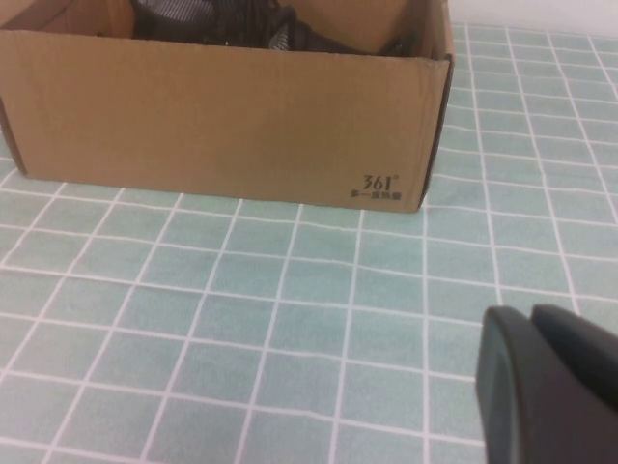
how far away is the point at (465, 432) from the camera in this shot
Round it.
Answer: 32 centimetres
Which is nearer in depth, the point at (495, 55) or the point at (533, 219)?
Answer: The point at (533, 219)
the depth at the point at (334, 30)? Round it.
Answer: 58 centimetres
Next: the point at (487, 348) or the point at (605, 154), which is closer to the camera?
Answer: The point at (487, 348)
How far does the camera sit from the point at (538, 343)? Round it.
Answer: 10 centimetres
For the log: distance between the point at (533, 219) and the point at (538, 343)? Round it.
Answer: 39 centimetres
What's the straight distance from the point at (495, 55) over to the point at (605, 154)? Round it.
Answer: 21 centimetres
